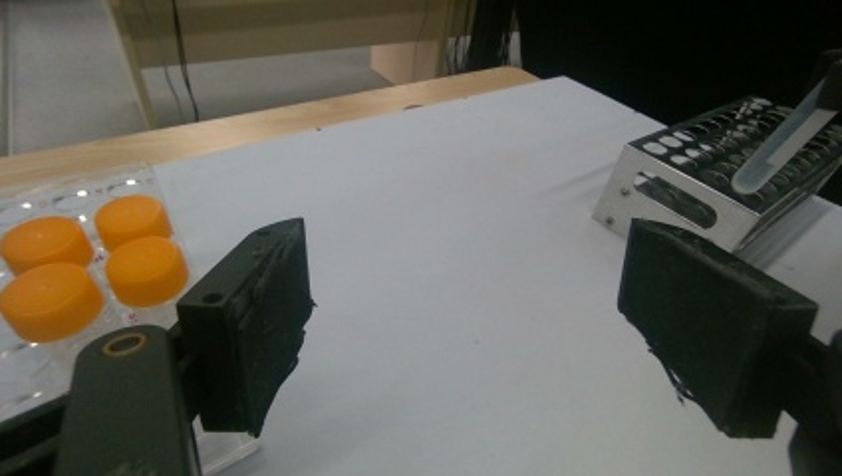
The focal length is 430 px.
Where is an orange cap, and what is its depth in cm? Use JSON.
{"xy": [50, 300], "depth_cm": 11.6}
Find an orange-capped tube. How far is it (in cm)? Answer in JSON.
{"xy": [132, 219], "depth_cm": 14.2}
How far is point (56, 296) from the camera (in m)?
0.117
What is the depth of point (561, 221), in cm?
37.2
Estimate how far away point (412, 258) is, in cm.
31.7
